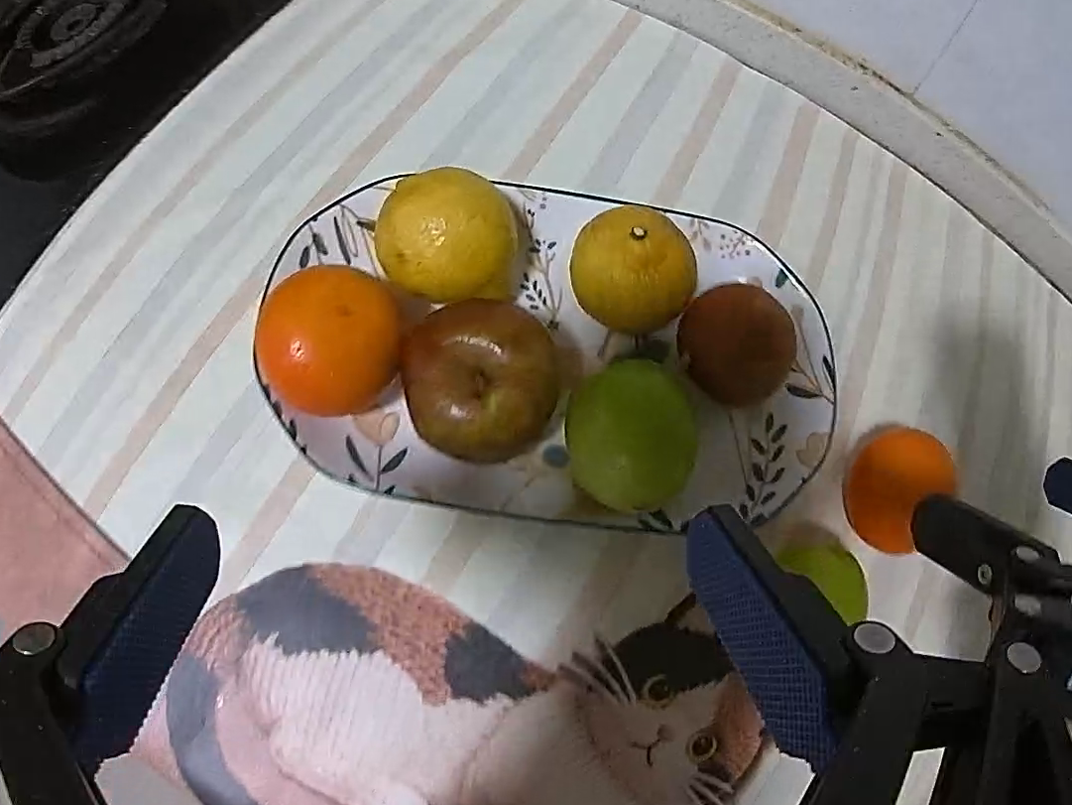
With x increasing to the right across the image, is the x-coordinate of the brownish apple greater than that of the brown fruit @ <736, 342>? no
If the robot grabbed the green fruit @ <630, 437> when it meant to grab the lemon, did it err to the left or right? right
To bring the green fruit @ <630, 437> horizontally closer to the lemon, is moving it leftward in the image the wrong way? no
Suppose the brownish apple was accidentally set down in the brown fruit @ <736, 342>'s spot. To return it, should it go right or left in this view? left
